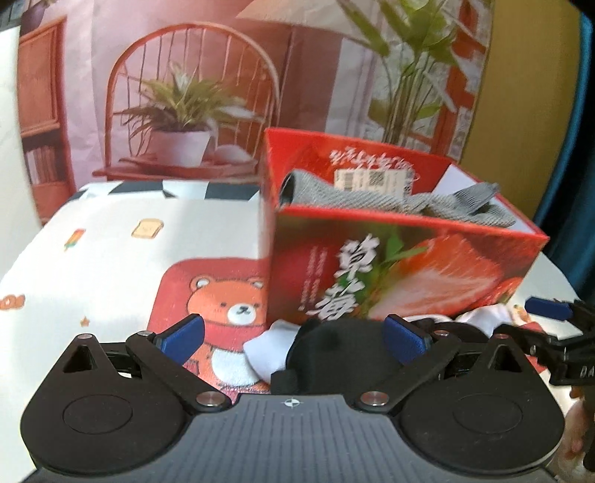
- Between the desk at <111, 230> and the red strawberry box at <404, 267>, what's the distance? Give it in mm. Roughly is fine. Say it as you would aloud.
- three hundred fifty-seven millimetres
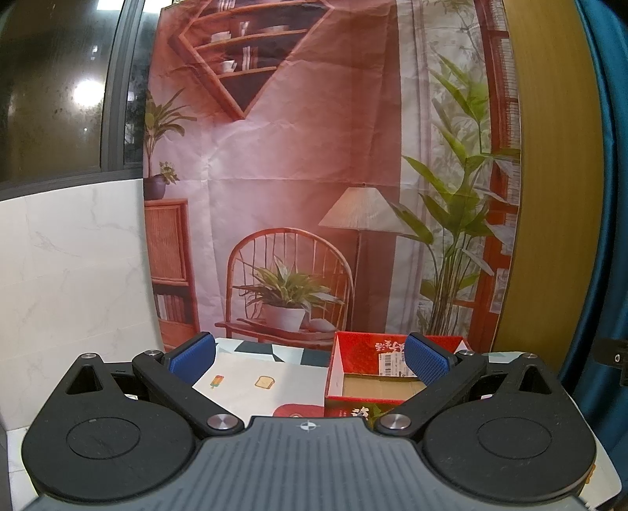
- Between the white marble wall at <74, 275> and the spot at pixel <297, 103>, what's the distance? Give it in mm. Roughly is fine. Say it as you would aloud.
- one thousand six millimetres
